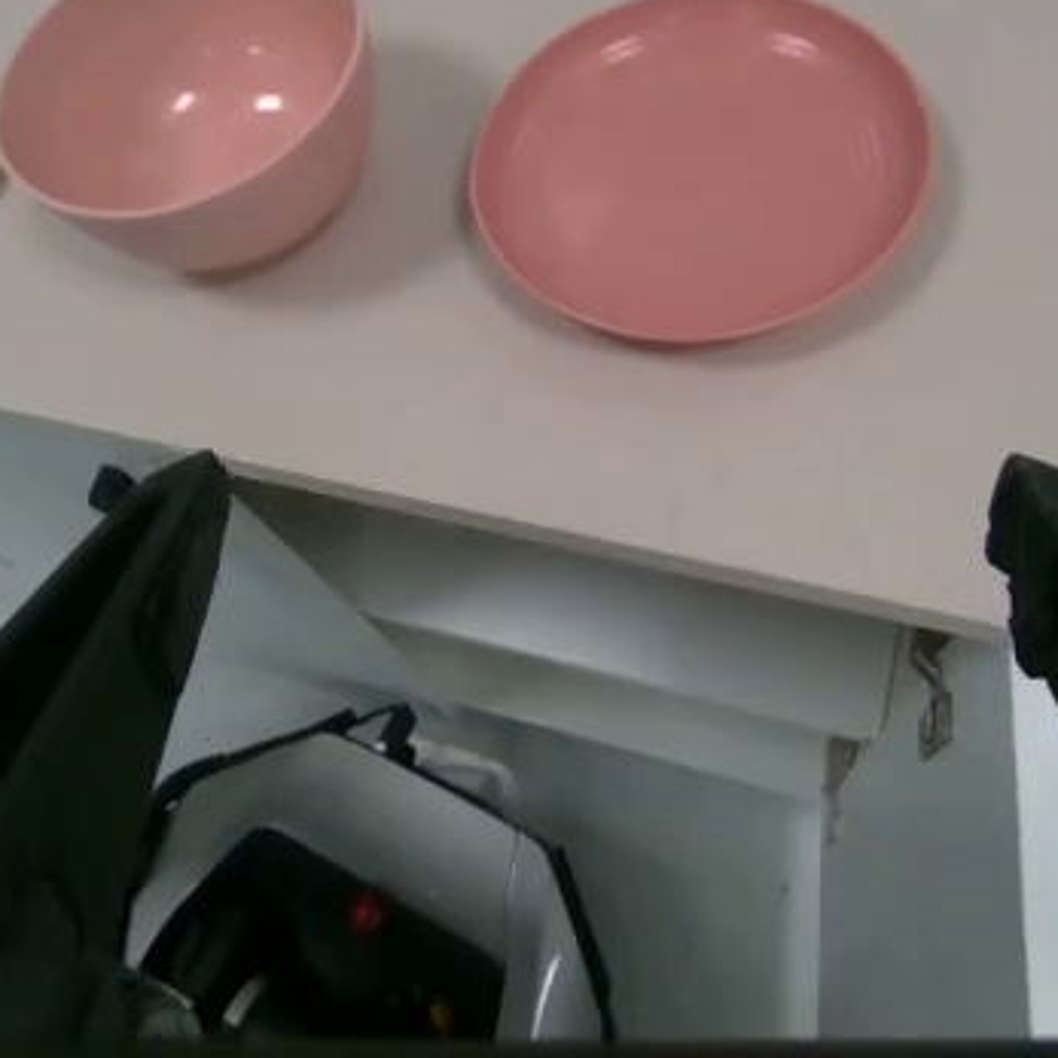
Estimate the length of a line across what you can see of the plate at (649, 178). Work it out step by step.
Real size ≈ 16.8 cm
Edge pixels: (478, 222), (927, 109)
Size in pixels = √((927 - 478)² + (222 - 109)²) = 463 px
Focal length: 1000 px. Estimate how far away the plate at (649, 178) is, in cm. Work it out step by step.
Depth = focal length × real size / size in pixels = 1000 × 16.8 / 463 = 36.3 cm
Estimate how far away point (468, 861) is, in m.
0.859
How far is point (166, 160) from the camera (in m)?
0.425
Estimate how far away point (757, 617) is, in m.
0.677
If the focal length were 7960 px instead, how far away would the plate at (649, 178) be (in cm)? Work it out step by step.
Depth = focal length × real size / size in pixels = 7960 × 16.8 / 463 = 288.8 cm
